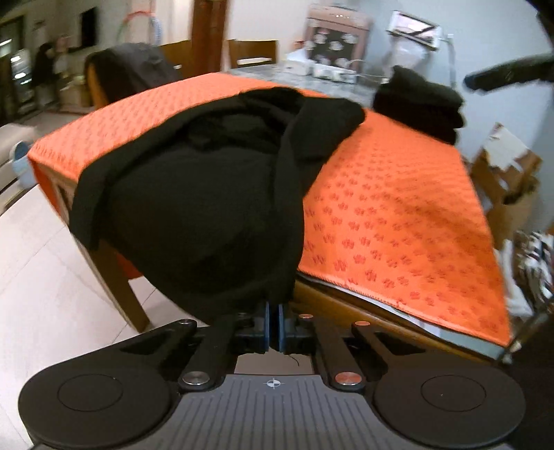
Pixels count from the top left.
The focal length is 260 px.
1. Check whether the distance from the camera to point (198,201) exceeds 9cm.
yes
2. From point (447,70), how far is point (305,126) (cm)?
95.0cm
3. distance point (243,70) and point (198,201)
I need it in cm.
78.7cm
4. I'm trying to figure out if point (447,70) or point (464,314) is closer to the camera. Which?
point (464,314)
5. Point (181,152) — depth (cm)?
27.9cm
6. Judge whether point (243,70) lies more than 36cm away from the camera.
yes
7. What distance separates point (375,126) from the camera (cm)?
47.7cm
